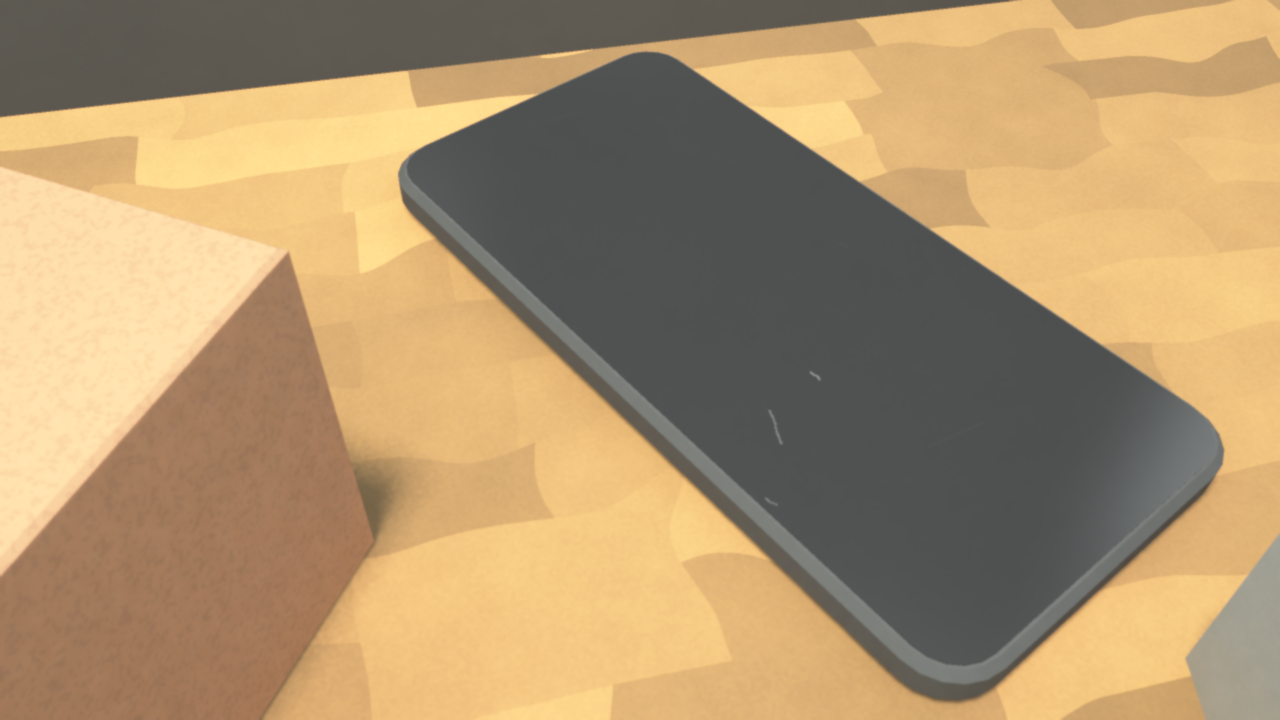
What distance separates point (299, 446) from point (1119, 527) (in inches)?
4.82

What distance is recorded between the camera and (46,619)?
0.11m

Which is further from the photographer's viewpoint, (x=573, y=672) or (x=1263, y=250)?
(x=1263, y=250)

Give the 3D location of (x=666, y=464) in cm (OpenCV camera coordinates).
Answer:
(0.4, 1.8, 19.3)

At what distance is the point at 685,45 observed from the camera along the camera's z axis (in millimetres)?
280

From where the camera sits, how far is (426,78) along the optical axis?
26.9cm

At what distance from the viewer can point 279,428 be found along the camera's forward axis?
145mm

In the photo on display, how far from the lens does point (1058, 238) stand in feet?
0.77

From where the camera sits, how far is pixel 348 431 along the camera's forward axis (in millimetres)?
198

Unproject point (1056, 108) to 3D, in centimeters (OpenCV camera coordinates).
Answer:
(9.6, -5.8, 26.4)

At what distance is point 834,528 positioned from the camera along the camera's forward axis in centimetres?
17.5

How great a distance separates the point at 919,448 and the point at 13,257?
0.13 m

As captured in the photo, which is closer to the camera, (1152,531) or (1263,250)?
(1152,531)

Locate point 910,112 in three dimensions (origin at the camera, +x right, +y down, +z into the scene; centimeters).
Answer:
(6.2, -5.7, 26.2)

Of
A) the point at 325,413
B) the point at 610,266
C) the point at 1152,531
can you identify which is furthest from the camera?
the point at 610,266

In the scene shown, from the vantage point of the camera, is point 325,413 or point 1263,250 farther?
point 1263,250

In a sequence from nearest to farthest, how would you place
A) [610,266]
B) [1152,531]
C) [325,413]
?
[325,413]
[1152,531]
[610,266]

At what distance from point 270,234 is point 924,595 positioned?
0.480ft

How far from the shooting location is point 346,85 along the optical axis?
26.7cm

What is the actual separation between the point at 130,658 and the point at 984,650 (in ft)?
0.36

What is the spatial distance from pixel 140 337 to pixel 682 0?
48.8 cm

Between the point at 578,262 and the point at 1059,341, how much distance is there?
0.289ft

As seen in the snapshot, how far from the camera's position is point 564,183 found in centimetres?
23.1
